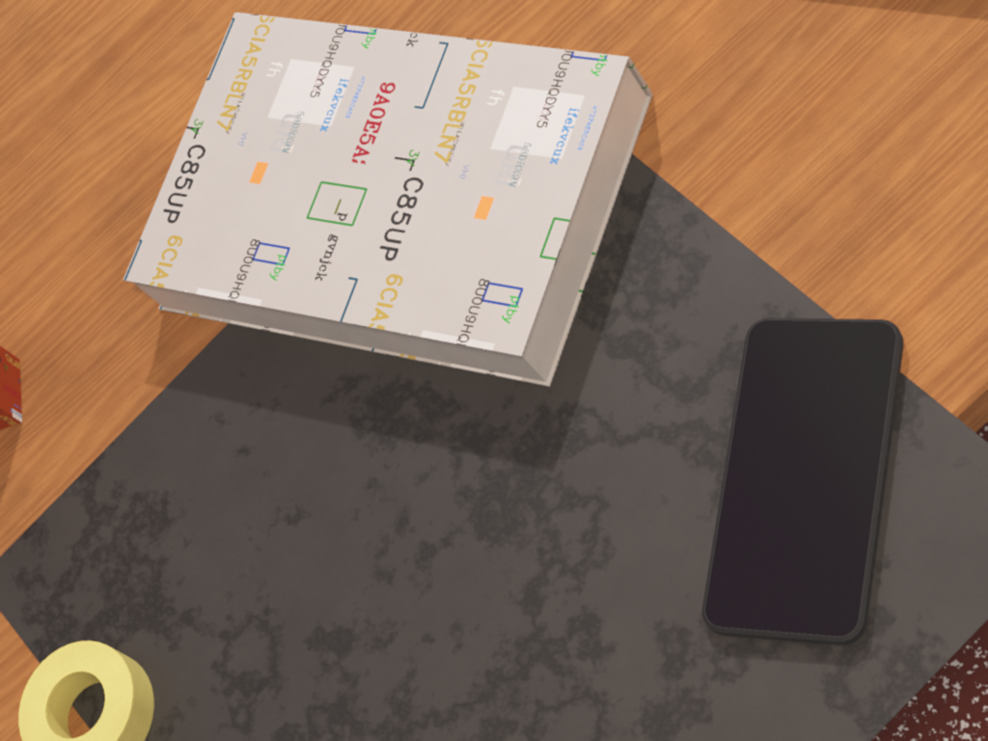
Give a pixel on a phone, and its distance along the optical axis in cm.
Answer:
[805,480], 91.6 cm

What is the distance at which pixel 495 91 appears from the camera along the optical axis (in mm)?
1026

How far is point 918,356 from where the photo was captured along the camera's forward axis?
0.928m

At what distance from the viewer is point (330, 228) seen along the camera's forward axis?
3.384 feet

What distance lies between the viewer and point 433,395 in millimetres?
1014

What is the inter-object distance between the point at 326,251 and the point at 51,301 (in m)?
0.184

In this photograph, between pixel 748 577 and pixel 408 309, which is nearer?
pixel 748 577

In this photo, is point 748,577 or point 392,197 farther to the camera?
point 392,197

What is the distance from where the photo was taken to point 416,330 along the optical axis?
3.245 ft

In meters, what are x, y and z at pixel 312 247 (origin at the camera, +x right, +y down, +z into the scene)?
(-0.087, -0.059, 1.031)

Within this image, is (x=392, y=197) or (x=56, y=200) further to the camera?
(x=56, y=200)

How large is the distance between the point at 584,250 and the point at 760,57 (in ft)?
0.412

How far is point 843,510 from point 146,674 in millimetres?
338

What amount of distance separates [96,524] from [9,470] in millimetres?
66

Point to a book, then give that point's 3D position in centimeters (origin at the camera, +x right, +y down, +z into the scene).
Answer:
(395, 191), at (-4.7, -8.5, 102.5)

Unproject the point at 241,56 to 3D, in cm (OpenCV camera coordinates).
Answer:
(-12.8, -15.9, 109.6)

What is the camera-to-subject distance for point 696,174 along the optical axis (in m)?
1.008

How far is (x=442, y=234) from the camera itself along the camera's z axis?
3.296 feet

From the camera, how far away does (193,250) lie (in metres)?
1.058
